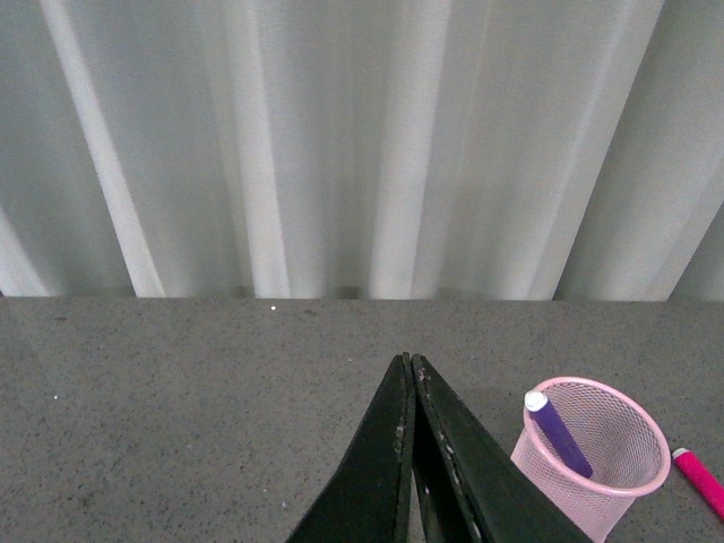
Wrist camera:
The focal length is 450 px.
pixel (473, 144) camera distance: 492 mm.
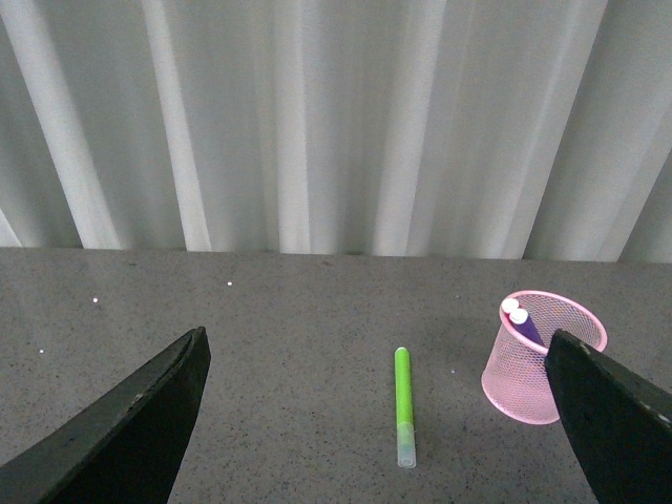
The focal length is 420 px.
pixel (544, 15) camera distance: 480 mm.
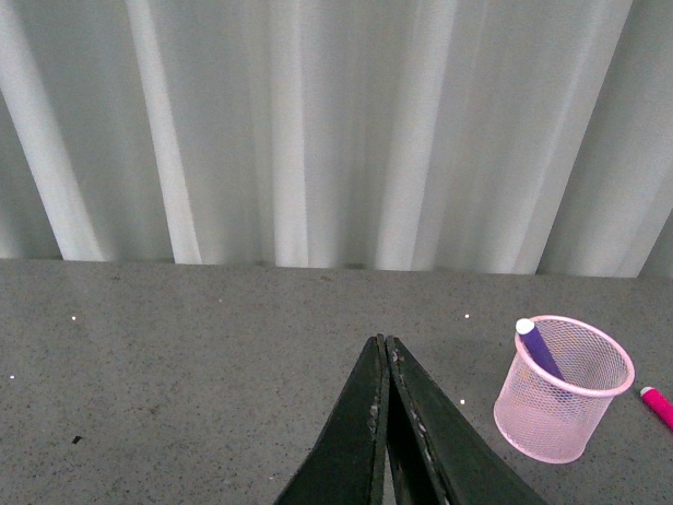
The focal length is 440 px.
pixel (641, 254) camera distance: 635 mm.
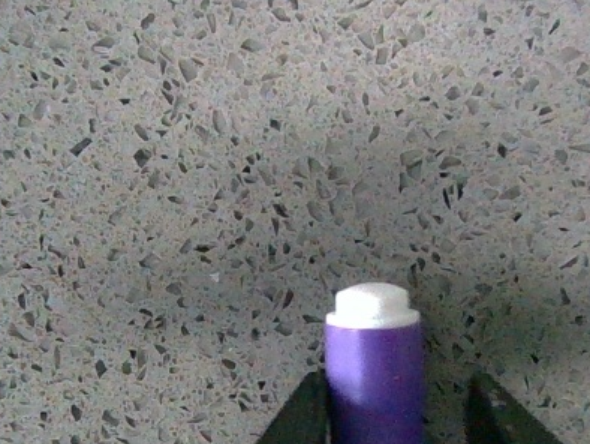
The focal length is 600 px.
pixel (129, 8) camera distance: 108 mm.
